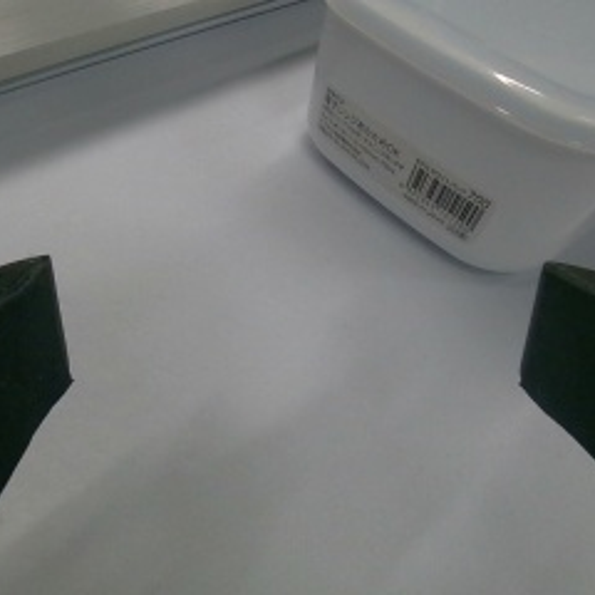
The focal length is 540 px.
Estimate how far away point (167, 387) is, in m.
0.143
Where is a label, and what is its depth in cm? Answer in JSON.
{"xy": [405, 172], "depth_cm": 17.3}
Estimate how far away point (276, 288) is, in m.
0.167
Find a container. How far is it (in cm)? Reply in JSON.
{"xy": [497, 105], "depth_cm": 13.7}
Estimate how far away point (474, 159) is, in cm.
15.3
